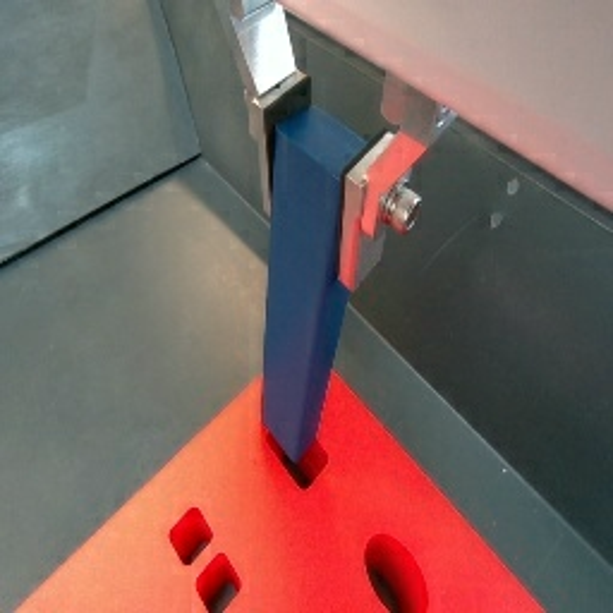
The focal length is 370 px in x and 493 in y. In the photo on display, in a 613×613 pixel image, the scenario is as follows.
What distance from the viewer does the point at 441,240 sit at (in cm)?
28.6

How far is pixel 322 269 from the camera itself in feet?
0.449

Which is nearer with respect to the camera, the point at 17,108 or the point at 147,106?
the point at 17,108

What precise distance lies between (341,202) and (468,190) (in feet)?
0.605

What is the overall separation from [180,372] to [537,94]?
0.288 m

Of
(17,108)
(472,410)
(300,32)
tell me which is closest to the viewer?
(472,410)

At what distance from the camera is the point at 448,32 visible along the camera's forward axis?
2.71 inches

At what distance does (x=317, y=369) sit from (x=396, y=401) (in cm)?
15.7

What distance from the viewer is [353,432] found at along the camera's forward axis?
0.780ft

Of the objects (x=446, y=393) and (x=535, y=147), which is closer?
(x=535, y=147)

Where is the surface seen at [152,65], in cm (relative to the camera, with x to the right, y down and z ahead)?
(-17.2, -21.0, 43.2)

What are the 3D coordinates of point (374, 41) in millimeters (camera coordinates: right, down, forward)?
(16, -42, 79)

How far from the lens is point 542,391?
26.1 cm

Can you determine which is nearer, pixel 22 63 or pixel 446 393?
pixel 446 393

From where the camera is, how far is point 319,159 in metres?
0.118

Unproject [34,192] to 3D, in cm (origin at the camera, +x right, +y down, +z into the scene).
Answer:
(-26.0, -8.4, 36.3)

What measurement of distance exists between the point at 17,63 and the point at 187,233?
201 millimetres

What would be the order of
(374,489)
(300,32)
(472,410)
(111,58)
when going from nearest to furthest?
(374,489) < (472,410) < (300,32) < (111,58)

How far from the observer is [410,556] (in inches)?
8.07

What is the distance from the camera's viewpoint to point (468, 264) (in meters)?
0.276

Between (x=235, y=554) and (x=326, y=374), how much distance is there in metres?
0.088

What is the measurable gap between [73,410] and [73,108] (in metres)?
0.246

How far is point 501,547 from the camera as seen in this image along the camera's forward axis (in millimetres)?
257
